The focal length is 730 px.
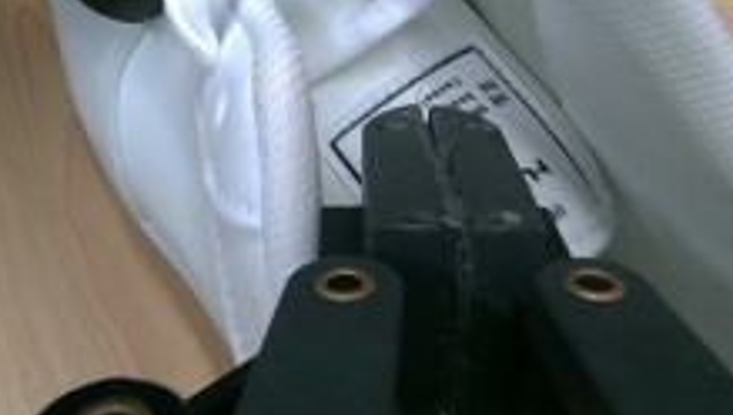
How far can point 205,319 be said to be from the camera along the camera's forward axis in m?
0.187

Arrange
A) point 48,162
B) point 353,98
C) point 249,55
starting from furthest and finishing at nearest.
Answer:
point 48,162 > point 353,98 > point 249,55

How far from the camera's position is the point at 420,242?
3.16 inches

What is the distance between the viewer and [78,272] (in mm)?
199

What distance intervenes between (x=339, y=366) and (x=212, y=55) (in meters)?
0.066

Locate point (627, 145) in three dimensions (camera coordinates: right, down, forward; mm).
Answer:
(40, -10, 112)

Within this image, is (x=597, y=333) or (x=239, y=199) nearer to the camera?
(x=597, y=333)

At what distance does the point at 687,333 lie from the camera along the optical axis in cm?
6.6

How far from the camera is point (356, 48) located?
132 mm

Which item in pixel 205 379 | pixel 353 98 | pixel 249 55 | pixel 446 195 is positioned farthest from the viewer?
pixel 205 379

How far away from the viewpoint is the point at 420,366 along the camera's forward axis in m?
0.082

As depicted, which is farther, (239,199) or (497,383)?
(239,199)

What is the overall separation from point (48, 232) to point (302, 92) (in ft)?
0.434

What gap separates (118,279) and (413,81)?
0.348 feet

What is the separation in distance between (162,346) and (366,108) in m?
0.092

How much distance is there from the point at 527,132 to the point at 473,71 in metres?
0.016

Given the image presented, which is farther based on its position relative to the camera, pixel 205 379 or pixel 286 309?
pixel 205 379

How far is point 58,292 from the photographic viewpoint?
19.7cm

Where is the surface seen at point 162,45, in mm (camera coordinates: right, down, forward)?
(-40, -32, 141)

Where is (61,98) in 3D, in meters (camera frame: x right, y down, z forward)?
(-0.096, -0.035, 0.227)

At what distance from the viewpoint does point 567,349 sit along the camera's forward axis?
0.066 m

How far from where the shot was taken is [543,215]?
88 mm

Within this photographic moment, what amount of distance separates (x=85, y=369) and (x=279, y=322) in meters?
0.137
